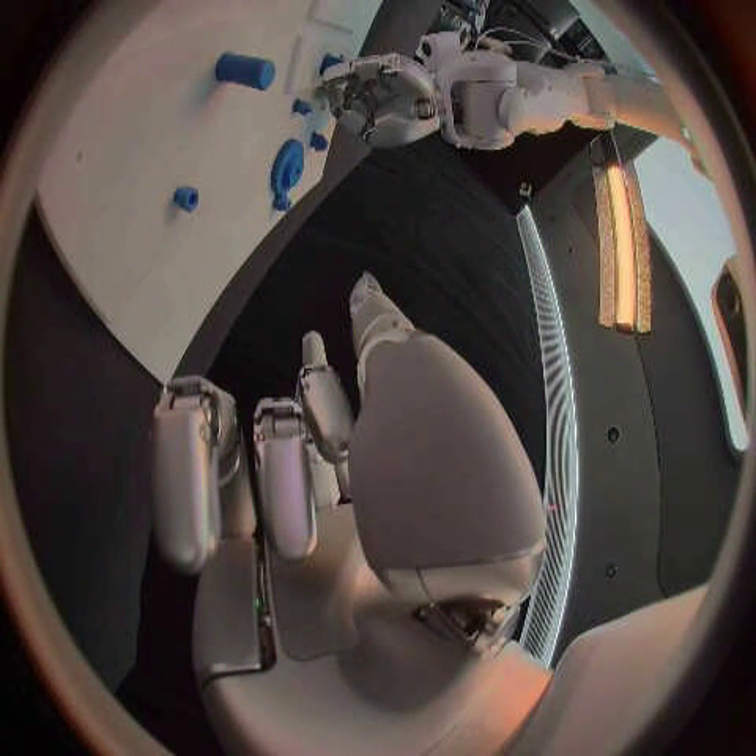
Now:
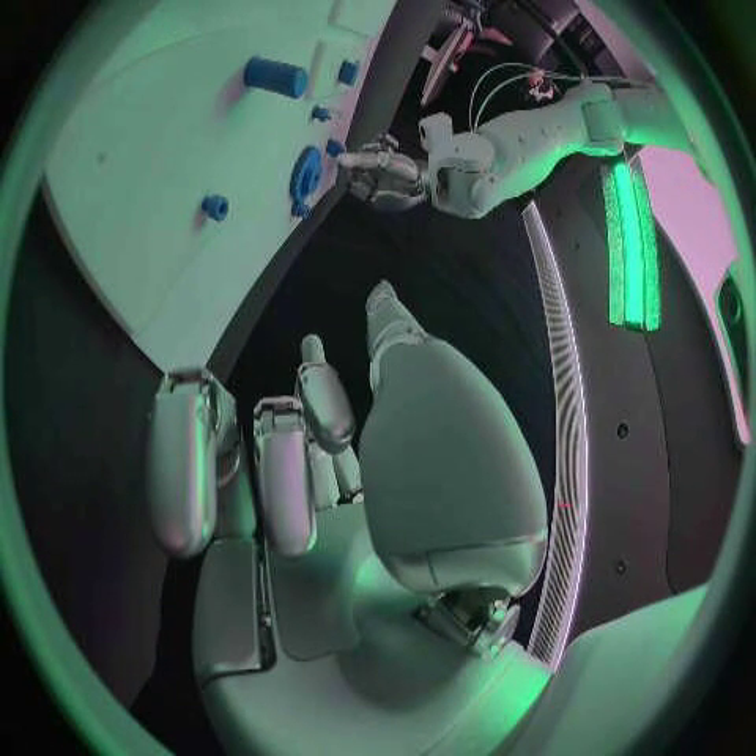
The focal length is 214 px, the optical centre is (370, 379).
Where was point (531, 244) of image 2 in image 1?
[524, 248]
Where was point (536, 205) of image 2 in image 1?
[530, 210]
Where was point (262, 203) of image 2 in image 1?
[239, 196]
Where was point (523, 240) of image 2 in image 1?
[516, 243]
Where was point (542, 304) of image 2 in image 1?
[533, 306]
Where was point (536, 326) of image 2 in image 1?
[526, 327]
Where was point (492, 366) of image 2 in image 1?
[481, 367]
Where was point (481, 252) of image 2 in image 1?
[472, 253]
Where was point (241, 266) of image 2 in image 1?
[219, 259]
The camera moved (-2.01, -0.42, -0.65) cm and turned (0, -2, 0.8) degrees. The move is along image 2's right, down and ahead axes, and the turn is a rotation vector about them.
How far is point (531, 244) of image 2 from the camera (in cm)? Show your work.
Same point in image 1: (524, 248)
Lens distortion: too large to triangulate
Depth by eye ≈ 163.3 cm
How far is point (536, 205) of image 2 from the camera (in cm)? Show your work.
Same point in image 1: (530, 210)
Lens distortion: too large to triangulate
Depth by eye ≈ 165.2 cm
